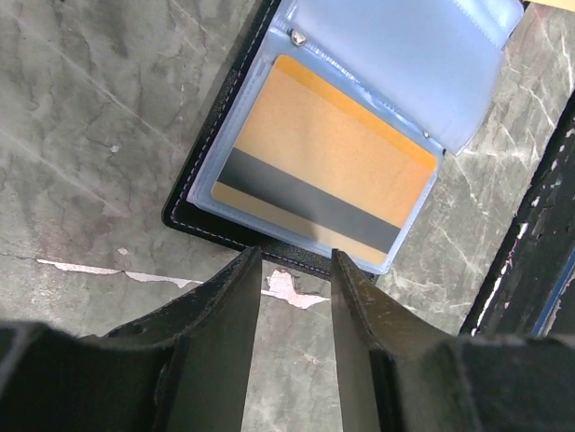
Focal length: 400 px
Q1. Give me the range from the camera to the tan strip at pixel 226,194. Roughly is fine.
A1. 14 cm.

Q2. Before I do anything, I need to know how wide the striped card at pixel 325,173 is. Roughly is fine.
A2. 5 cm.

Q3. Estimate, in the real 3D scene, the distance from the card holder at pixel 352,101 to the tan strip at pixel 226,194. Roughly is fine.
A3. 6 cm.

